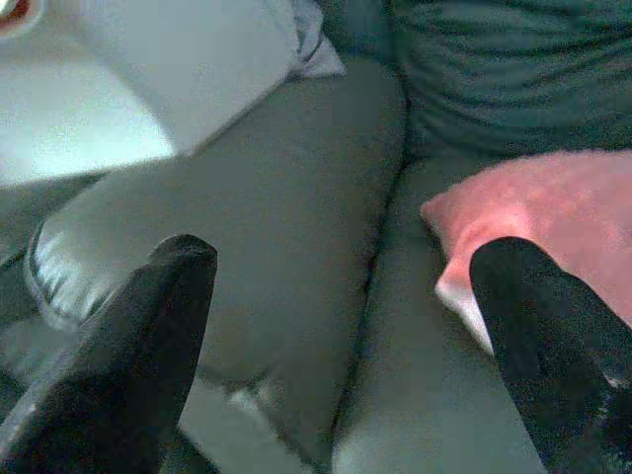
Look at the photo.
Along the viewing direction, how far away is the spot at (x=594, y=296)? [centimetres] 7.2 centimetres
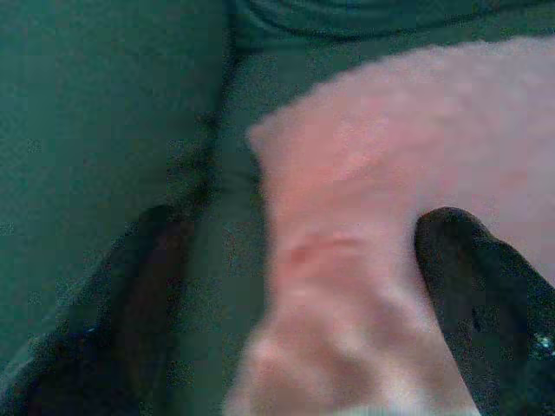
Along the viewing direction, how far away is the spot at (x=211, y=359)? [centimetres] 17.8 centimetres
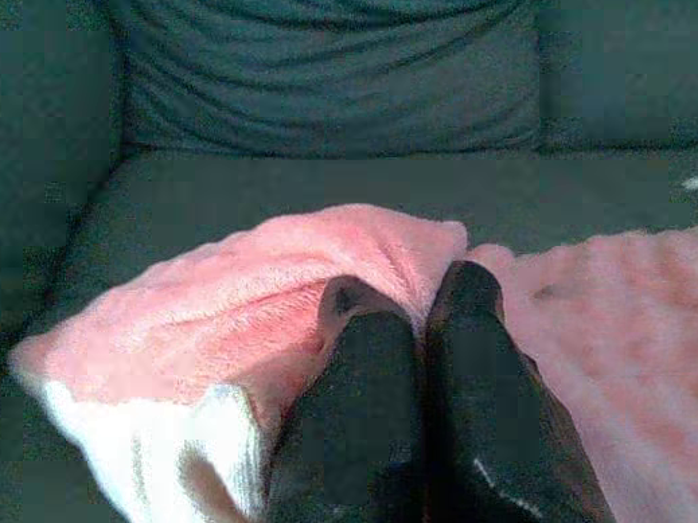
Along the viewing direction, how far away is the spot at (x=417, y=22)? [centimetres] 59.0 centimetres
